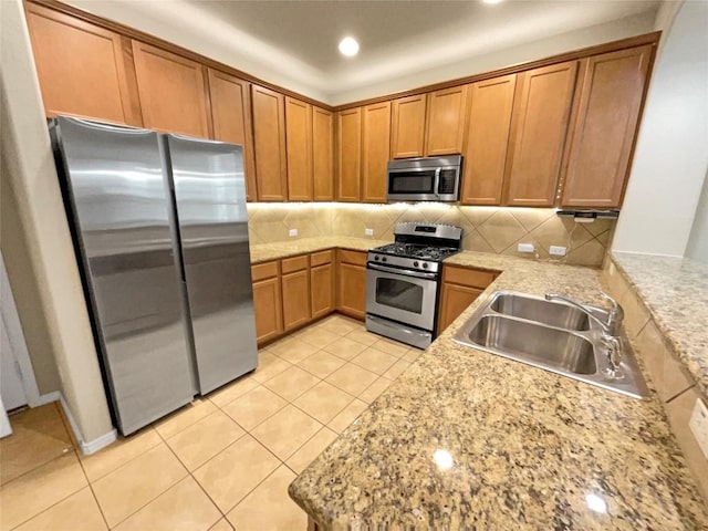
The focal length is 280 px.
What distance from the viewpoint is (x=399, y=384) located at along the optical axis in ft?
2.84

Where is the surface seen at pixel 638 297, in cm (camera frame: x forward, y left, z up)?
(111, -112, -12)

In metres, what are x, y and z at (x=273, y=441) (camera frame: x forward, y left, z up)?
(1.75, 0.50, -1.09)

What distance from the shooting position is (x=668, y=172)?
181cm

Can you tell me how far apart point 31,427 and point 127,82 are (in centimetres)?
237

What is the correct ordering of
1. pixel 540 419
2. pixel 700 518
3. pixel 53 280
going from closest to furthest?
pixel 700 518
pixel 540 419
pixel 53 280

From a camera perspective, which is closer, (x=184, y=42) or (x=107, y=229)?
(x=107, y=229)

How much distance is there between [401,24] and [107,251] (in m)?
2.57

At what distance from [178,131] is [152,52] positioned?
508 mm

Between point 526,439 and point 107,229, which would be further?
point 107,229

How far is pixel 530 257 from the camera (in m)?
2.66

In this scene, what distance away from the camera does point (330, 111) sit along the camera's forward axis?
3.41 m

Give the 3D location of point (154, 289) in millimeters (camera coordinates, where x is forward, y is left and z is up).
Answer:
(1721, 1216, -145)

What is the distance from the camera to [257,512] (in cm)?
136

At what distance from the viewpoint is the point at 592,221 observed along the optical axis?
2338 millimetres

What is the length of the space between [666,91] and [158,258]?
3316 mm

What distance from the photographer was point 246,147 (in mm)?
2643

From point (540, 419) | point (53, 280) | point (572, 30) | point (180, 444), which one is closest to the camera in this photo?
point (540, 419)

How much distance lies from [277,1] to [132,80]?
44.5 inches

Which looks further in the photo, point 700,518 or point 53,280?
point 53,280

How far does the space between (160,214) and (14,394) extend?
1724mm

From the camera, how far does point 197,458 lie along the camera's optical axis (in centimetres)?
163

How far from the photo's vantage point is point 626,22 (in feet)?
6.86
